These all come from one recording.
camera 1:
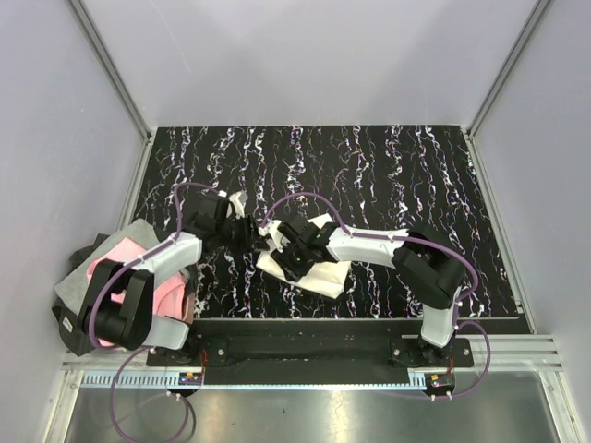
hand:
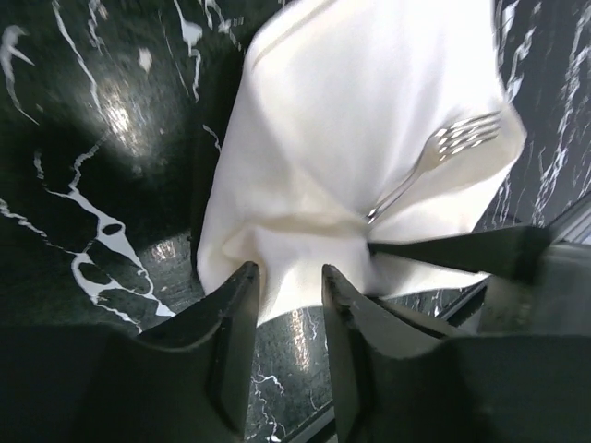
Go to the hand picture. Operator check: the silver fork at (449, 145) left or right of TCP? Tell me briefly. Right.
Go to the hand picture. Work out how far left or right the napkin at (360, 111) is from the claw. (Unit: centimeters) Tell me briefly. It comes to 3.7 cm to the right.
